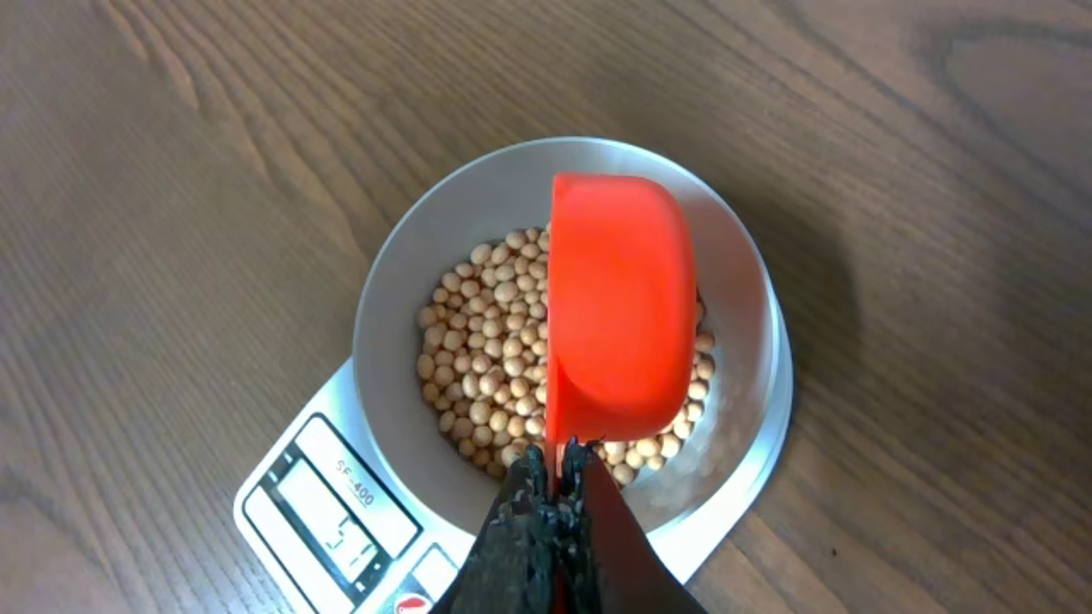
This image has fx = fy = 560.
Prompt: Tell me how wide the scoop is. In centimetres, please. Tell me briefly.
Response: That'd be about 2.9 cm.

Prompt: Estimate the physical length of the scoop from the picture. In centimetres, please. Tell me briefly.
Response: My estimate is 5.5 cm.

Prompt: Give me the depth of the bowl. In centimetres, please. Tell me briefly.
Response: Looks like 18.3 cm.

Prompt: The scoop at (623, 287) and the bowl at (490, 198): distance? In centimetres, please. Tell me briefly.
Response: About 8.8 cm apart.

